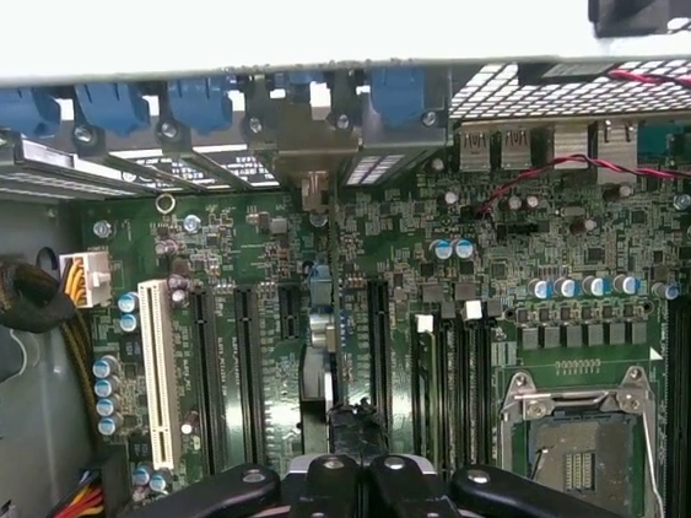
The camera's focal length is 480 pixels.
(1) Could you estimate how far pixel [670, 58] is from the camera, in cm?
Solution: 7.9 centimetres.
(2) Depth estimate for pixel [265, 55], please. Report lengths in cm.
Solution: 7.3 centimetres.
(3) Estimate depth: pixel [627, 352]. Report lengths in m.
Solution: 0.234 metres.
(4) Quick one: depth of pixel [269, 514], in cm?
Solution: 8.9 centimetres.
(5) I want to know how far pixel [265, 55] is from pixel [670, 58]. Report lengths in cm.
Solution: 6.4 centimetres.
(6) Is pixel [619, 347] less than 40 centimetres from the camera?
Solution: Yes.
